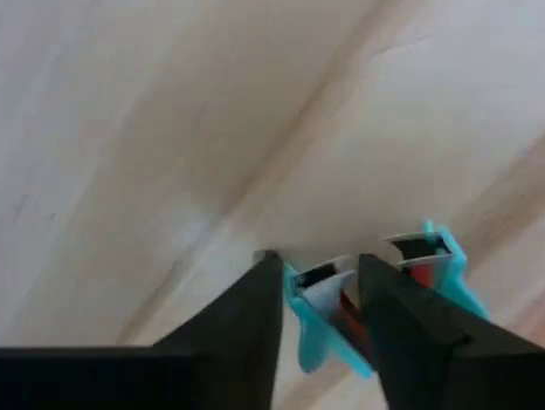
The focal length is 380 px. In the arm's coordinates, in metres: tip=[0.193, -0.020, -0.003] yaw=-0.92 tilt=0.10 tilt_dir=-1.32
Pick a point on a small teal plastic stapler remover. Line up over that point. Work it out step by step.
Small teal plastic stapler remover: at (319, 295)
Spot straight below the gripper: (322, 270)
Gap right in the picture ≈ -0.002 m
Gap up in the picture ≈ -0.003 m
Picture right, in the arm's axes = (cos(yaw), sin(yaw)) = (cos(-0.92), sin(-0.92)) = (0.606, -0.796)
Picture up, in the arm's axes = (-sin(yaw), cos(yaw)) = (0.796, 0.606)
Move = gap right × picture right + gap up × picture up = -0.002 × (0.606, -0.796) + (-0.003) × (0.796, 0.606) = (-0.004, 0.000) m
Goal = tip + move = (0.193, -0.020) + (-0.004, 0.000) = (0.189, -0.020) m
Distance to move = √((-0.004)² + 0.000²) = 0.004 m
Already lined up (within 0.02 m)? 0.004 < 0.02, so yes
